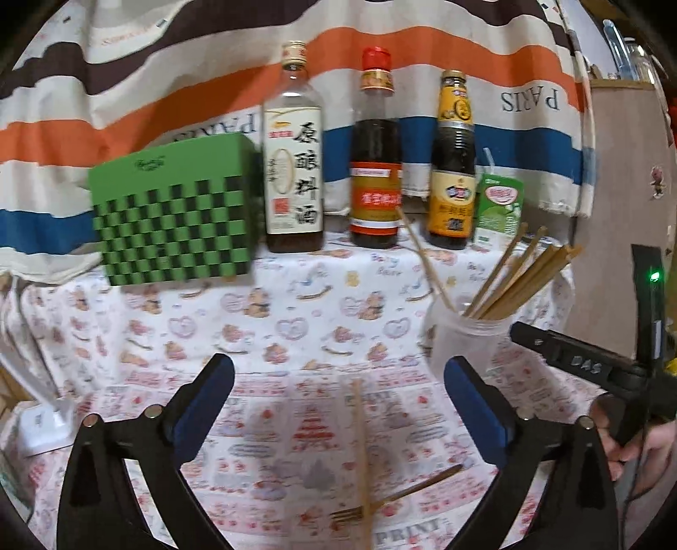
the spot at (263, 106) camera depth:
22.1 cm
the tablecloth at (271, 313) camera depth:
27.9 cm
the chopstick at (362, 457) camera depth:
19.9 cm
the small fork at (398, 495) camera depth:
15.7 cm
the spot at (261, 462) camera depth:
18.8 cm
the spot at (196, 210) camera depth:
19.8 cm
